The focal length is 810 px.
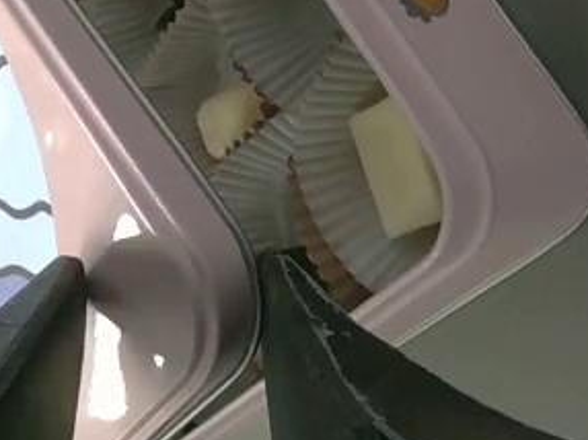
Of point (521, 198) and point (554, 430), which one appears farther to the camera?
point (554, 430)

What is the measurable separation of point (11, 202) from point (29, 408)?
0.07 metres

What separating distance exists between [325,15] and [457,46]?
54mm

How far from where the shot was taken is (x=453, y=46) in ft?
0.63

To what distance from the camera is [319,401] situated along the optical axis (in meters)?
0.09

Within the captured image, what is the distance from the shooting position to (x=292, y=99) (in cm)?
24.2

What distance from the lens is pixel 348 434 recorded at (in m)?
0.08

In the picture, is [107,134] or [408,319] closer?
[107,134]

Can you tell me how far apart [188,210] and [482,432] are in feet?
0.24

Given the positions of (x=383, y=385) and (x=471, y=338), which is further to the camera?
(x=471, y=338)

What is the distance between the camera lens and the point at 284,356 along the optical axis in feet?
0.37

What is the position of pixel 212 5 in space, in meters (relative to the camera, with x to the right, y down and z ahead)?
(-0.025, -0.067, 0.247)

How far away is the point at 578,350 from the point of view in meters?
0.22

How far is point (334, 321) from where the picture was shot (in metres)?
0.11

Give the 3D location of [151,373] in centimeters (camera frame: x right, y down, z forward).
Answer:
(-2.5, 2.7, 14.1)

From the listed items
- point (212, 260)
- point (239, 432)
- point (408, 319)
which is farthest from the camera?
point (239, 432)

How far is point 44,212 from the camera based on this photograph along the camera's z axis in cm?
15.1

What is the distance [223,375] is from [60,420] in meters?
0.03

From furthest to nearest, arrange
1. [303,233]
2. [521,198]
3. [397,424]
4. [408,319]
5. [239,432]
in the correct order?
[239,432] → [303,233] → [408,319] → [521,198] → [397,424]

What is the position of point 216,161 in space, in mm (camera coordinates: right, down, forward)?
(-28, -21, 285)

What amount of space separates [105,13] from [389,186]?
0.487 feet

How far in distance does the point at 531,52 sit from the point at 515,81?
0.055 ft

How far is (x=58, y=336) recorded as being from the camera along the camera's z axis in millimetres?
111
